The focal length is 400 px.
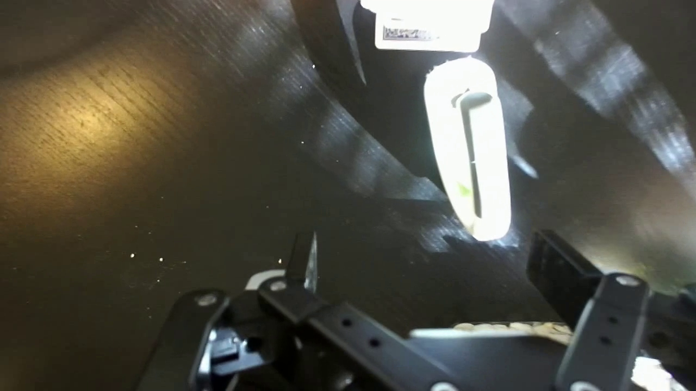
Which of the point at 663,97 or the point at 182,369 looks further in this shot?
the point at 663,97

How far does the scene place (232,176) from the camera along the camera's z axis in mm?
273

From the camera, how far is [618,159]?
0.277 metres

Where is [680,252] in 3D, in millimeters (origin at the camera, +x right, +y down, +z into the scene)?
(254, 43, 308)

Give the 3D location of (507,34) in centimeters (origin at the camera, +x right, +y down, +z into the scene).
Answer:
(9.5, -10.0, 24.3)

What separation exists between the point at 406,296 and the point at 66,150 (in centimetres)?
26.3

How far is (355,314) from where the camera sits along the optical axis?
94mm

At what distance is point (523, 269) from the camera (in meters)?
0.311

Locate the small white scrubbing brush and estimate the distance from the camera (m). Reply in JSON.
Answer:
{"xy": [489, 146], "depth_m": 0.201}

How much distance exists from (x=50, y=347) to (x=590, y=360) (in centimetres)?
39.9

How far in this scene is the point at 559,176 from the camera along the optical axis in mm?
281

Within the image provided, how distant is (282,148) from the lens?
10.49 inches

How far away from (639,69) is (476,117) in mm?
140

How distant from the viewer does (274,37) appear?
23.9 centimetres

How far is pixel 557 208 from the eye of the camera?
29.0cm

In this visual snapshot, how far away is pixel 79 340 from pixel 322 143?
262 millimetres

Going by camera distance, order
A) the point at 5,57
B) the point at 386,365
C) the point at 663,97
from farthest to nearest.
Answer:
the point at 663,97 → the point at 5,57 → the point at 386,365

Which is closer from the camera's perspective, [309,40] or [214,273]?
[309,40]
